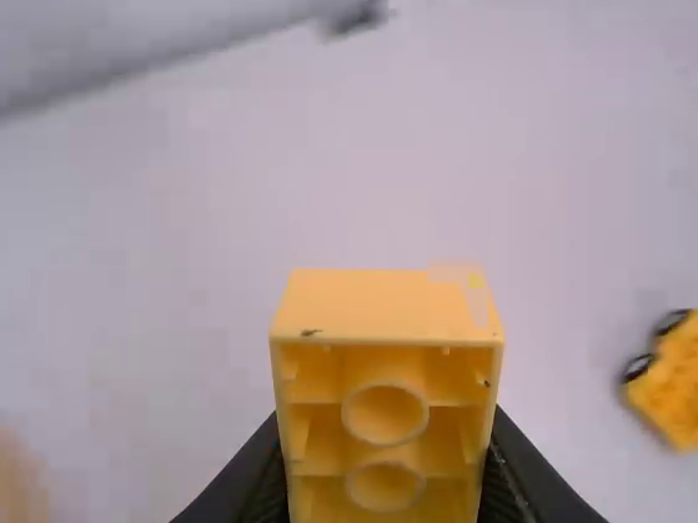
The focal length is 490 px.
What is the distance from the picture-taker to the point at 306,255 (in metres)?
0.340

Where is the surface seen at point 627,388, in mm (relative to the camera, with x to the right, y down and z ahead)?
(189, 87, 319)

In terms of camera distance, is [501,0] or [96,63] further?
[501,0]

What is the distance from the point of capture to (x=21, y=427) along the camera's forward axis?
28.1 cm

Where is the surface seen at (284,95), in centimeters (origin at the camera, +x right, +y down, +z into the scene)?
(-5.2, -13.4, 39.5)

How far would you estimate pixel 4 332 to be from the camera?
0.301 meters

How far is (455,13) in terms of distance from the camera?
45.6 centimetres

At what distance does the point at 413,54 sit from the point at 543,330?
0.263m

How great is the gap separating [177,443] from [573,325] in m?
0.270

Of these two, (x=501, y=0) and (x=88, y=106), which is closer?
(x=88, y=106)

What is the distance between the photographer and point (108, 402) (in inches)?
11.46

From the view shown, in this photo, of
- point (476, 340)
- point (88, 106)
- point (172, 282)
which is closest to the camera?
point (476, 340)

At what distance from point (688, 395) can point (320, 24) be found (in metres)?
0.407

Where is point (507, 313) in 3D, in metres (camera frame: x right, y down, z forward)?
(0.111, 0.037, 0.337)

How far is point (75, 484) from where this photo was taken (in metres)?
0.273

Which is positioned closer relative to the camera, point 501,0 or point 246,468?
point 246,468

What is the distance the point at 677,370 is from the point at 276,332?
1.093 feet

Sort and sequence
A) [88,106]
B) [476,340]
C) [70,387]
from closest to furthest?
[476,340]
[70,387]
[88,106]

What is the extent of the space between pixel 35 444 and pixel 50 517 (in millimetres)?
39

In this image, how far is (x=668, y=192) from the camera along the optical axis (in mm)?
396

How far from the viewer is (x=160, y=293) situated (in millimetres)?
320

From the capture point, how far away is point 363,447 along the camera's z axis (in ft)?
0.261
